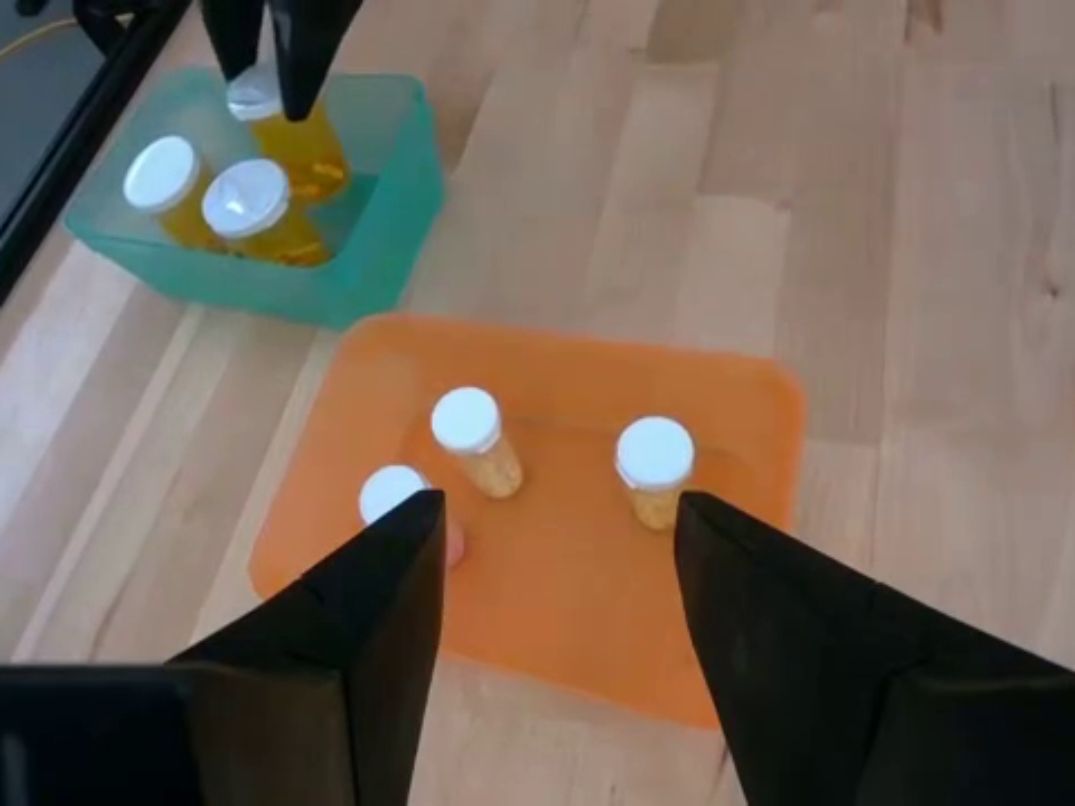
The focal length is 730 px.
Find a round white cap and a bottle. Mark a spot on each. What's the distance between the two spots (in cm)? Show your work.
Round white cap: at (249, 193), depth ≈ 36.7 cm
Bottle: at (269, 233), depth ≈ 36.5 cm
Gap across the image ≈ 2.4 cm
Depth gap = 36.7 − 36.5 = 0.2 cm
Straight-line distance = √(gap across the image² + depth gap²) = √(2.4² + 0.2²) = 2.4 cm
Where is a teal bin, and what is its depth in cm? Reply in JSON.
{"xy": [375, 222], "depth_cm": 35.6}
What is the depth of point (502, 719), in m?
0.291
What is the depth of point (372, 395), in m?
0.333
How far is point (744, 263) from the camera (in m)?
0.361
